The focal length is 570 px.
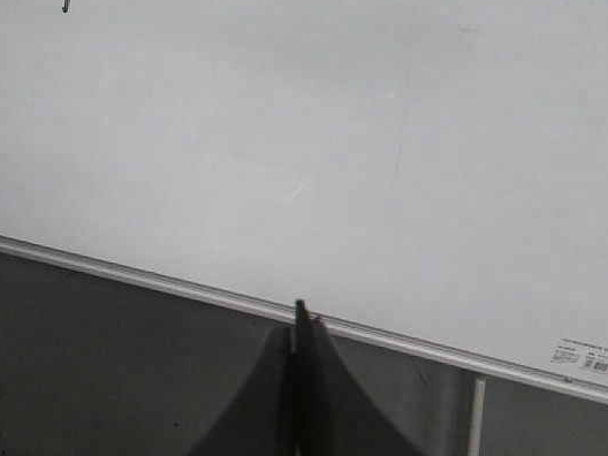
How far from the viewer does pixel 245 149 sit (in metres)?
0.402

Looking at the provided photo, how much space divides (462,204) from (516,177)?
0.039 m

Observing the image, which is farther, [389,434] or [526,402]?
[526,402]

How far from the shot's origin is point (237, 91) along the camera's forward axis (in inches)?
14.96

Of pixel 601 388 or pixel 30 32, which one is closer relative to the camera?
pixel 30 32

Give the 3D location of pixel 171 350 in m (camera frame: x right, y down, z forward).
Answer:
(-0.266, 0.245, 1.136)

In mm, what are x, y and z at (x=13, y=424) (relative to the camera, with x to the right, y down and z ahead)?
(-547, 369, 1072)

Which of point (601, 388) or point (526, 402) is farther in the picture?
point (526, 402)

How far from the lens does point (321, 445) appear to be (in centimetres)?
7.5

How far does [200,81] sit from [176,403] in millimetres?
859

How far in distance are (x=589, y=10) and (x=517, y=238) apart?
0.153 meters

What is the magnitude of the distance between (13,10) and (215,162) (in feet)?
0.553

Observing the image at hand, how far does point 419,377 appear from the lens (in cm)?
114.6

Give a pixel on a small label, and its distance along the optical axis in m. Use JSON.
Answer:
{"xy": [592, 356], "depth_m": 0.446}

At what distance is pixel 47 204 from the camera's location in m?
0.464

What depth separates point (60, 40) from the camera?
38.4cm

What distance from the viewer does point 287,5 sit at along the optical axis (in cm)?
34.4

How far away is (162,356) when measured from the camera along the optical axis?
1131 millimetres
